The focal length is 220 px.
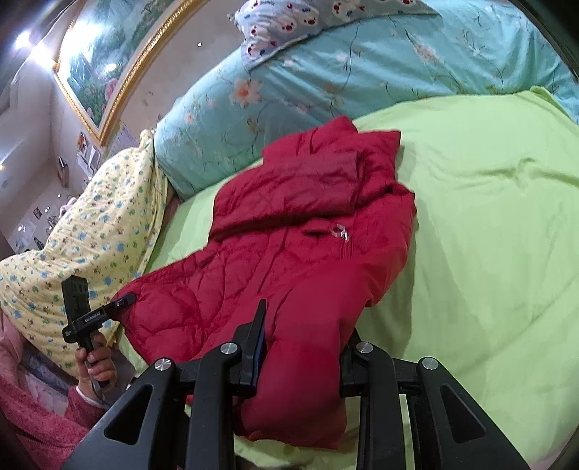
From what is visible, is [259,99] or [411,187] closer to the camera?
[411,187]

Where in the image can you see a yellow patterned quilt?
(90, 231)

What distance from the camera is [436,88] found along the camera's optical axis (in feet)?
1.250

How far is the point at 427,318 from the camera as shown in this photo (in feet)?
0.585

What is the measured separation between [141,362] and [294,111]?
797 millimetres

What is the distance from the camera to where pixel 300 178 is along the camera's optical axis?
38.6 cm

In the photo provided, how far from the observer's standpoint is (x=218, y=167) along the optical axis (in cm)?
76.7

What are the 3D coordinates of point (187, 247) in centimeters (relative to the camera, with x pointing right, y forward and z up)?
(-34.2, 66.5, 0.0)

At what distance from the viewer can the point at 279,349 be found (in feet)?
0.257

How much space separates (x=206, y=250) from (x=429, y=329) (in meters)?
0.468

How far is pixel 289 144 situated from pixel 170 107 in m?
0.807

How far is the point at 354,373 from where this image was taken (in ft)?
0.234

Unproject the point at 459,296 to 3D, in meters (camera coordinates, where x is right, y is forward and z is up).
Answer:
(0.162, 0.170, -0.048)

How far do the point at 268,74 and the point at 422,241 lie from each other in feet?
1.902

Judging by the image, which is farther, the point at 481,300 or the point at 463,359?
the point at 481,300

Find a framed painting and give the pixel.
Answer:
(108, 65)

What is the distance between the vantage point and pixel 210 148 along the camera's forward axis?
0.703 meters

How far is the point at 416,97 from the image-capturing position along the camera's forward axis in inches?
16.62

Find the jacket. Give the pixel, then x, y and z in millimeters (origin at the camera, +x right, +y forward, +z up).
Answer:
(308, 216), at (24, 358, 50)

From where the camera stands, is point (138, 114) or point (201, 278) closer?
point (201, 278)
